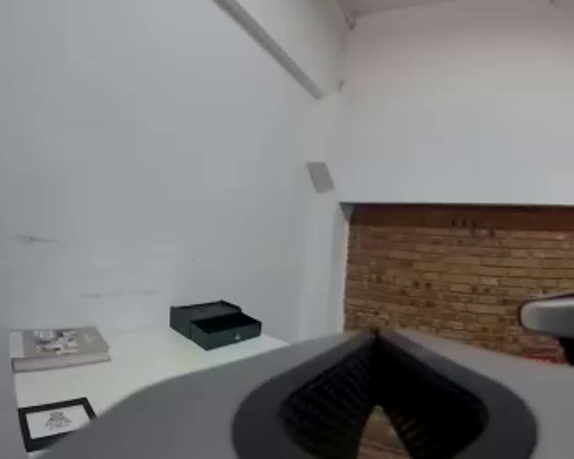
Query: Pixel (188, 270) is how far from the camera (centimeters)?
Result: Roughly 102.0 cm.
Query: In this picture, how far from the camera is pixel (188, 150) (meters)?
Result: 0.980 m or so.
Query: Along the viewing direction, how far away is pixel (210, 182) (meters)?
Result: It's about 1.074 m away.
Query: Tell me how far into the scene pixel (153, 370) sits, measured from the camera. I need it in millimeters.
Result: 635 mm from the camera.
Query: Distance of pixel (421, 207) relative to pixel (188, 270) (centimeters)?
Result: It's about 134.8 cm.
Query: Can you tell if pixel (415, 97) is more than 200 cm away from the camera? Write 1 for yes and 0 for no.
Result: 0
